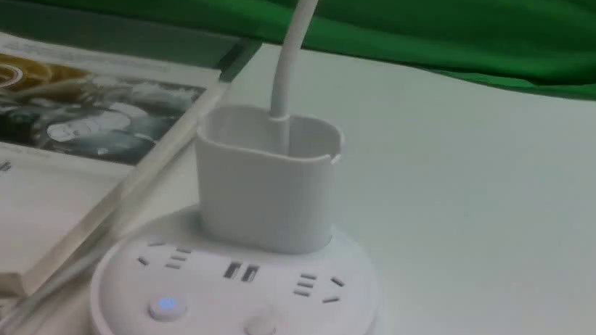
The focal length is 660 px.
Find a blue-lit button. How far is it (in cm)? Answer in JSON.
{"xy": [165, 308], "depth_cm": 28.4}
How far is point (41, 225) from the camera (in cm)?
31.4
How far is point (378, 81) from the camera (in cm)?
61.1
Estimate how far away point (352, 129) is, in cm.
52.7
